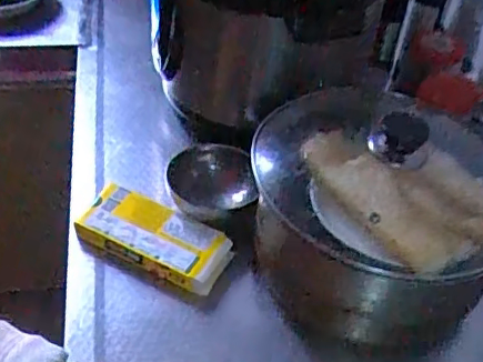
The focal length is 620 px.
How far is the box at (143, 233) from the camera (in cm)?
67.9
